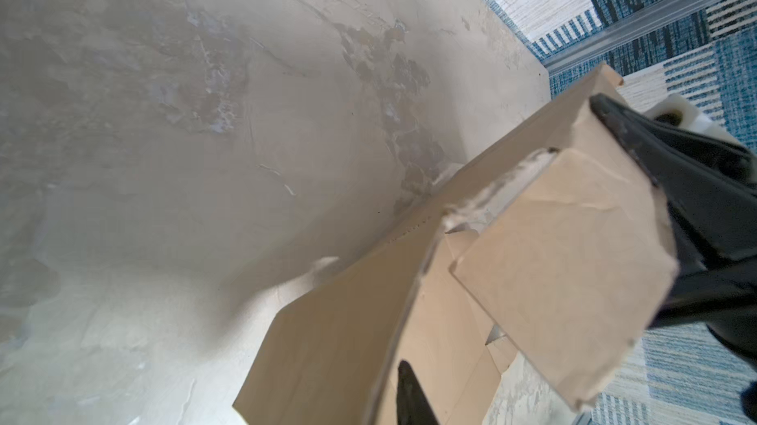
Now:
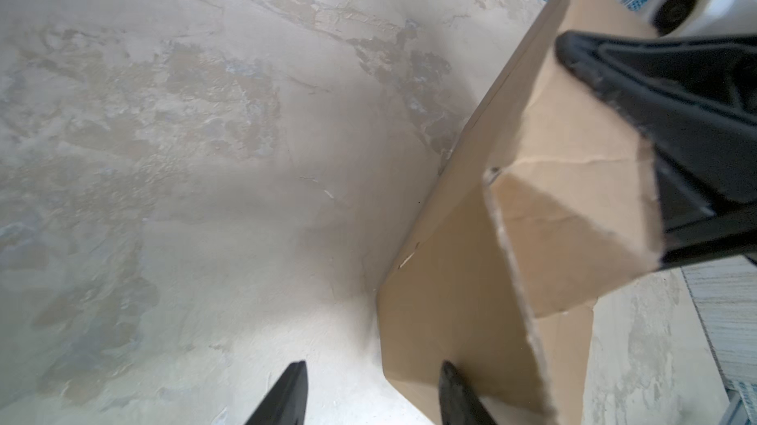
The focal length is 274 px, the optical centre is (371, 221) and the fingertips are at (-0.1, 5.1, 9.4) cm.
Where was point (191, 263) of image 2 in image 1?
[110, 248]
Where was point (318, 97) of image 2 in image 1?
[293, 79]
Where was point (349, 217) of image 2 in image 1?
[308, 219]
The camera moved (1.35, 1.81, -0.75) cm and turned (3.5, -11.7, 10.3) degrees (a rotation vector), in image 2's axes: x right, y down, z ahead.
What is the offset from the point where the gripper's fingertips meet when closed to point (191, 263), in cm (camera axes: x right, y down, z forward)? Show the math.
Match in image 1: (110, 248)
Lens distortion: small
Without the rotation = (110, 248) rotated by (-3.5, 11.7, -10.3) degrees = (207, 295)
Shift in y = 295 - 263 = 32 px
Pixels from centre = 295 - 221 = 74 px
Depth = (focal length · move down - pixels from centre · move ahead) / shift = (274 · 1.81 - 74 · (-0.75)) / 32 = (495.94 - (-55.5)) / 32 = 551.44 / 32 = 17.2 cm
Right of the camera ≈ -11.2 cm
Down from the camera ≈ 2.5 cm
Offset = (right, down, depth) - fingertips = (-11.2, 2.5, 17.2) - (-0.1, 5.1, 9.4) = (-11.1, -2.6, 7.8) cm
Between the fingers? no
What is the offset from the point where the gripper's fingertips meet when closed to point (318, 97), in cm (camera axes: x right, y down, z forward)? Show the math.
Match in image 1: (293, 79)
Lens distortion: small
Without the rotation = (293, 79) rotated by (-3.5, 11.7, -10.3) degrees = (331, 115)
Shift in y = 115 - 97 = 18 px
Pixels from centre = 115 - 221 = -106 px
Depth = (focal length · move down - pixels from centre · move ahead) / shift = (274 · 1.81 - (-106) · (-0.75)) / 18 = (495.94 - 79.5) / 18 = 416.44 / 18 = 23.1 cm
Right of the camera ≈ -4.4 cm
Down from the camera ≈ -9.8 cm
Offset = (right, down, depth) - fingertips = (-4.4, -9.8, 23.1) - (-0.1, 5.1, 9.4) = (-4.3, -14.9, 13.7) cm
Between the fingers? no
